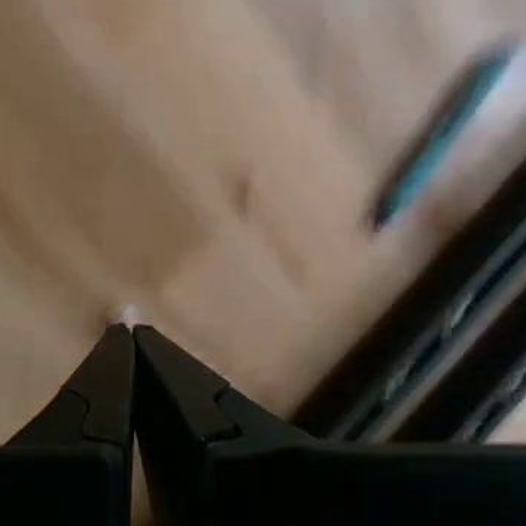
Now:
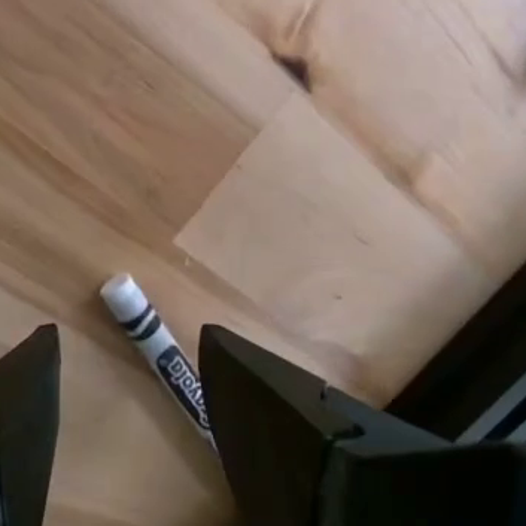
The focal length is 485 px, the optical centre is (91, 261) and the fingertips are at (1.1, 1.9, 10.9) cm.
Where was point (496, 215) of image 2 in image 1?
[349, 299]
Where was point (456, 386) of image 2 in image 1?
[323, 410]
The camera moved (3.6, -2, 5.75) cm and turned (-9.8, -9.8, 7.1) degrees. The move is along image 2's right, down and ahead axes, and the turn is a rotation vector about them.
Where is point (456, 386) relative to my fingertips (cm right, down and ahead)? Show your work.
In image 1: (323, 410)
Lens distortion: small
With the camera's turn undone = (323, 410) rotated by (9.8, 9.8, -7.1) degrees = (438, 297)
Shift in y = 297 - 386 = -89 px
Pixels from centre = 297 - 261 = 36 px
Depth = (focal length * move down - pixels from centre * move ahead) / shift = (485 * (-2) - 36 * 5.75) / (-89) = (-970 - 207) / (-89) = -1177 / (-89) = 13.2 cm
Right of the camera = (x - centre x) * depth / focal length = (456 - 91) * 13.2 / 485 = 9.9 cm
Down from the camera = (y - centre y) * depth / focal length = (386 - 261) * 13.2 / 485 = 3.4 cm
From the fingertips = (right, down, depth) - fingertips = (9.9, 3.4, 13.2) - (1.1, 1.9, 10.9) = (8.8, 1.5, 2.3) cm
Between the fingers? no
